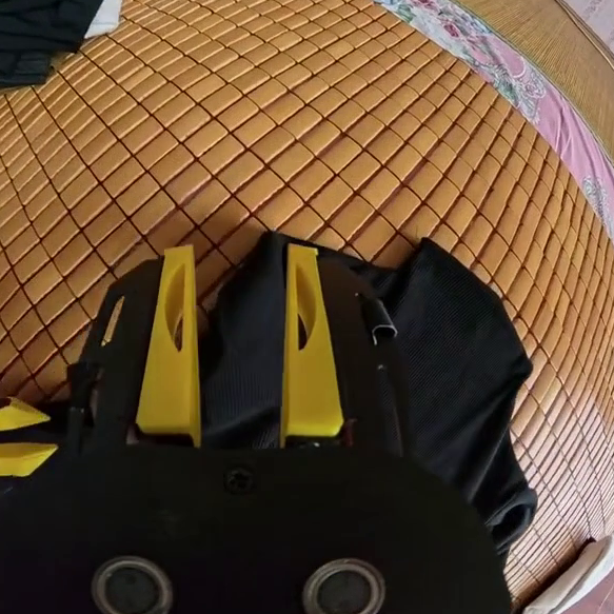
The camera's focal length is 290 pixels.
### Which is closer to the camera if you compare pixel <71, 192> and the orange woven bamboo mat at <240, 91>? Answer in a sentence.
The closer one is pixel <71, 192>.

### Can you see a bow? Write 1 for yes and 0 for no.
0

